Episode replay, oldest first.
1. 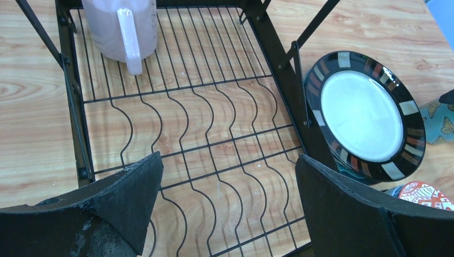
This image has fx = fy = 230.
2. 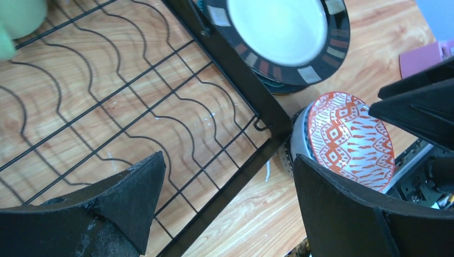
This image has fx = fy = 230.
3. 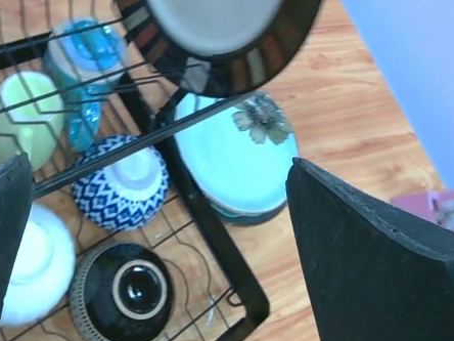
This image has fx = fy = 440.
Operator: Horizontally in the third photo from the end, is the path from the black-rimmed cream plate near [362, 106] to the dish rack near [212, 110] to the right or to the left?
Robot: left
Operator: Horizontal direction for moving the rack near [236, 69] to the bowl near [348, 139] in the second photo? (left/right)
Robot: right
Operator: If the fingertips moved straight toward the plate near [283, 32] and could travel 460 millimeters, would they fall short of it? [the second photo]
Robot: nope
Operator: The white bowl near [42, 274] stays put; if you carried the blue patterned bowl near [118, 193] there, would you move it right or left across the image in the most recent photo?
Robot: left
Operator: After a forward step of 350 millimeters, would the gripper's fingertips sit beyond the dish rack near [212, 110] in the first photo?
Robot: yep
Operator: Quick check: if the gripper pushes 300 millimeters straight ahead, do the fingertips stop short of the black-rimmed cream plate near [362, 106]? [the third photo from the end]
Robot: nope
